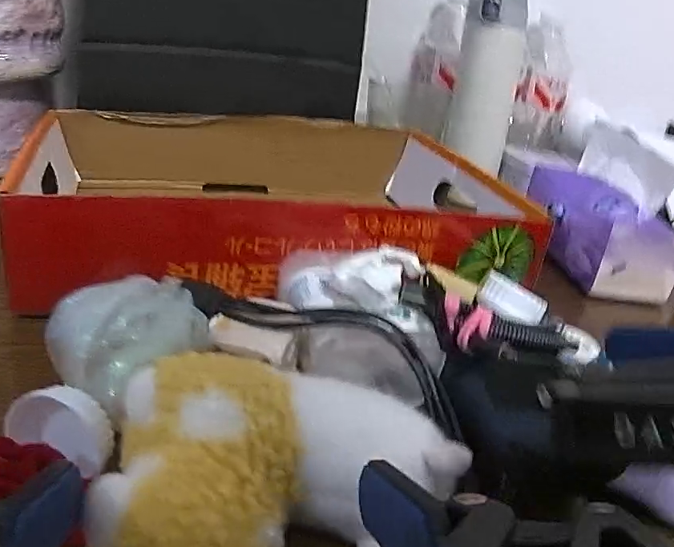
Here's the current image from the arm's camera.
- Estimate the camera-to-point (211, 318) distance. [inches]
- 9.9 inches.
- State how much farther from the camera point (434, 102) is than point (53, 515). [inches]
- 20.5 inches.
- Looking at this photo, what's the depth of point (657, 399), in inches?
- 5.3 inches.
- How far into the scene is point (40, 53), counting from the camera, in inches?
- 17.7 inches.
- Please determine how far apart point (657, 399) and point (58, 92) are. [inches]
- 21.9 inches.
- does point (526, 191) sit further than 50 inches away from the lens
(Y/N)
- N.
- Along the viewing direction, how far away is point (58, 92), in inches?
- 20.3 inches.
